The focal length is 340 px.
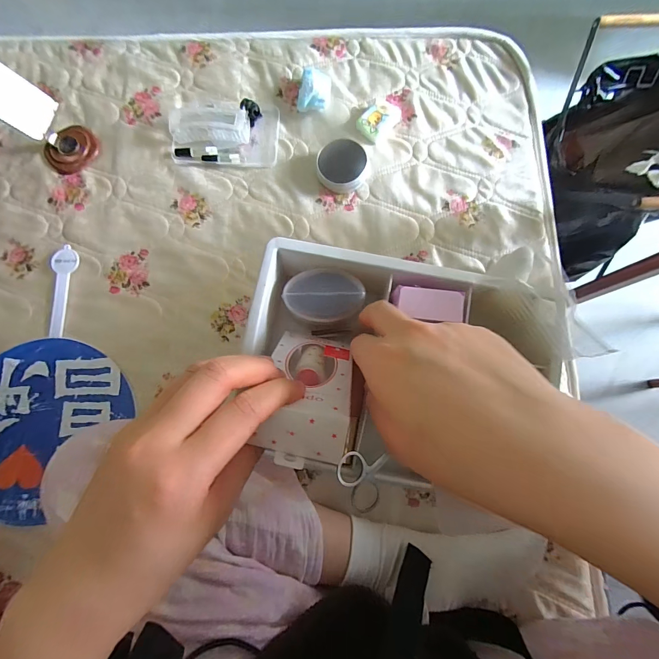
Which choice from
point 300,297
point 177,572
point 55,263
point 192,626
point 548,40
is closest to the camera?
point 177,572

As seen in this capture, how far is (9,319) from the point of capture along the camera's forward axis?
53.3cm

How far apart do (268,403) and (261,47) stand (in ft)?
2.31

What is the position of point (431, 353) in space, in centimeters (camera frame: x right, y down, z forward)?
(5.0, 1.2, 16.9)

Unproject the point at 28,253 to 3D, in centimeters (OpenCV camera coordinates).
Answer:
(-48.8, -12.3, 55.7)

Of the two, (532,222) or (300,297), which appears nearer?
(300,297)

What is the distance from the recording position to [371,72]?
2.010 ft

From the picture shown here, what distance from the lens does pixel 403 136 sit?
0.59 m

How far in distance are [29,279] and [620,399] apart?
134.9cm

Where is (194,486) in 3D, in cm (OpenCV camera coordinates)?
(-6.1, 7.1, 15.5)

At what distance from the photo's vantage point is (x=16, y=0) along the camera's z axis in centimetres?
128.8

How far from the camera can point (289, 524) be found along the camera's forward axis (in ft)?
1.31

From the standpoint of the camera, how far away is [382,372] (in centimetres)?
17.3

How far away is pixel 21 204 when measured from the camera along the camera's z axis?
1.888 ft

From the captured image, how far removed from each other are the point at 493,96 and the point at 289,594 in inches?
31.44

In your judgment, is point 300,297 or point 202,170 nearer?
point 300,297

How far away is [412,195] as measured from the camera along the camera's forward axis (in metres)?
0.56

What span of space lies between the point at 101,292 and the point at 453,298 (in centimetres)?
53.2

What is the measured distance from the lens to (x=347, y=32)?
2.086ft

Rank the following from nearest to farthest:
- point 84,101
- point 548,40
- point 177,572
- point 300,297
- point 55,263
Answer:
point 177,572, point 300,297, point 55,263, point 84,101, point 548,40

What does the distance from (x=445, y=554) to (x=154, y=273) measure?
57.9cm

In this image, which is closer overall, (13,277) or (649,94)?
(13,277)

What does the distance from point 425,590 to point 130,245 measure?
63.3 cm
